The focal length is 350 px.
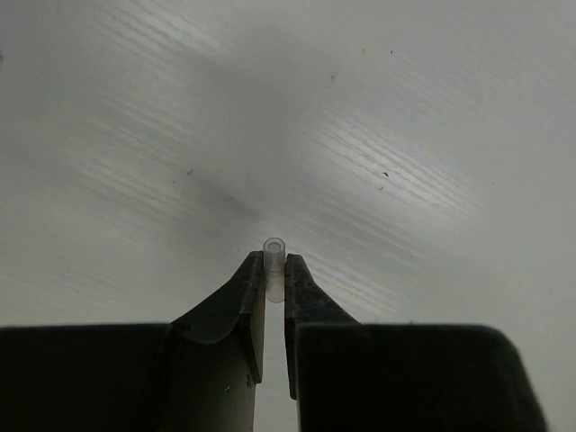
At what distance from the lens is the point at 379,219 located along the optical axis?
0.599 ft

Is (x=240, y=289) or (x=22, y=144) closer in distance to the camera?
(x=240, y=289)

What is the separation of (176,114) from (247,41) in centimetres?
4.3

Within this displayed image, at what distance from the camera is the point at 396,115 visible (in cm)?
16.5

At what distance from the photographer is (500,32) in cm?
15.9

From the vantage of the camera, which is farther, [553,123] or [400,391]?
[553,123]

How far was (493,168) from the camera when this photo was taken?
182mm

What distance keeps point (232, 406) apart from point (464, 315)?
191 mm

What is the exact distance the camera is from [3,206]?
152 millimetres

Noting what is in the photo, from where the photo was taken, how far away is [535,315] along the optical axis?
224 millimetres

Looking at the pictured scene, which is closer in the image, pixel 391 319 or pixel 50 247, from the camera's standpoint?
pixel 50 247

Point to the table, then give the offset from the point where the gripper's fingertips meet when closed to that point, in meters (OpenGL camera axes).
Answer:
[432, 135], offset (0.075, 0.058, -0.022)

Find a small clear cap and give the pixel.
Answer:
[274,254]

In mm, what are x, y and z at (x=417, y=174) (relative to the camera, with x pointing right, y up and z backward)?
(64, 24, -177)

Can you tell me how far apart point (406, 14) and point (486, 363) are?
0.16 m

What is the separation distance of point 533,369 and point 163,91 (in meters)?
0.29

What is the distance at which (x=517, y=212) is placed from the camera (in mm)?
194

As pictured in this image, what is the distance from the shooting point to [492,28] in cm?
15.8

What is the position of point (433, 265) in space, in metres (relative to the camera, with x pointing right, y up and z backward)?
(0.081, -0.025, -0.198)
